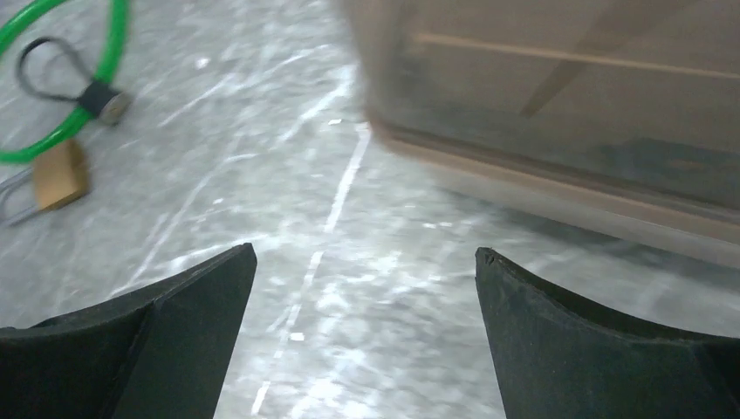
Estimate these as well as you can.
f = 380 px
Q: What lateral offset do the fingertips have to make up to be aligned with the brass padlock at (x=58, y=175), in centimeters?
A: Just about 28.6 cm to the left.
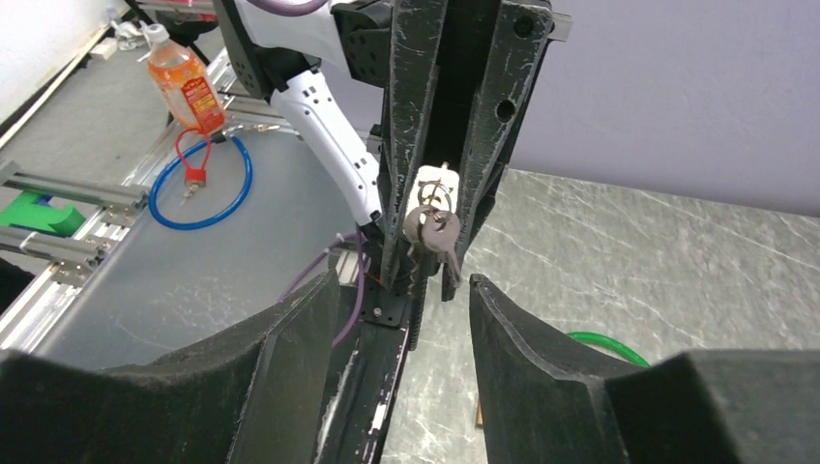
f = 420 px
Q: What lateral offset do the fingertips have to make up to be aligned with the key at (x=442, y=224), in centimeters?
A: Just about 1.4 cm to the right.
